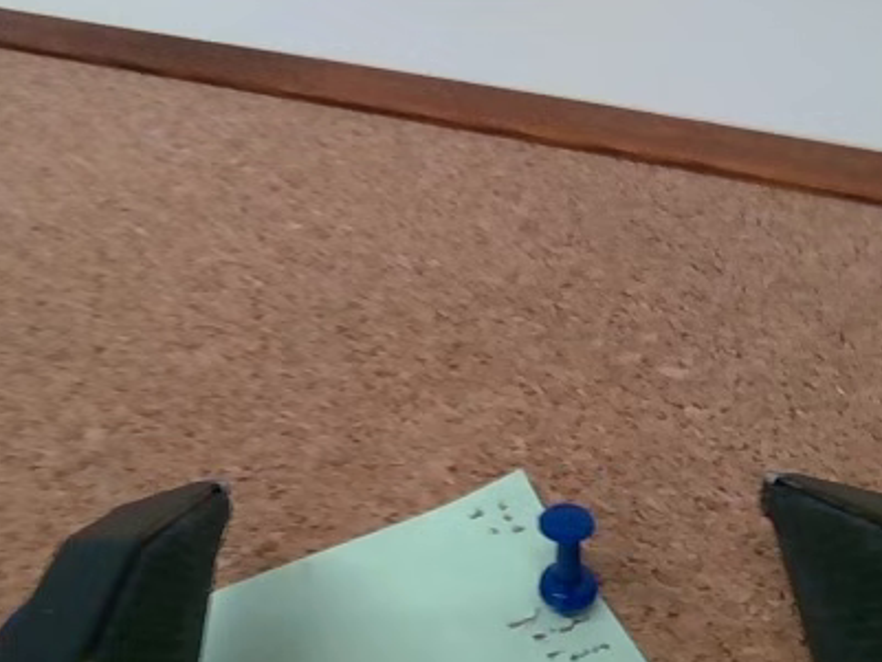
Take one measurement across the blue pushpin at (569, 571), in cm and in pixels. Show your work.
Real size ≈ 1.4 cm
Opposite edges: (569, 504), (569, 616)
Apparent size = 616 − 504 = 112 px
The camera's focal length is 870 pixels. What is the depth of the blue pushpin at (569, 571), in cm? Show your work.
Distance from the camera = focal length × real size ÷ apparent size = 870 × 1.4 ÷ 112 = 10.9 cm
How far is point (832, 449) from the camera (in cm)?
12.6
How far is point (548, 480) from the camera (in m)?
0.124
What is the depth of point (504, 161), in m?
0.183
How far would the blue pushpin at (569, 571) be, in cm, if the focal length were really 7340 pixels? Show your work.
Distance from the camera = focal length × real size ÷ apparent size = 7340 × 1.4 ÷ 112 = 91.8 cm
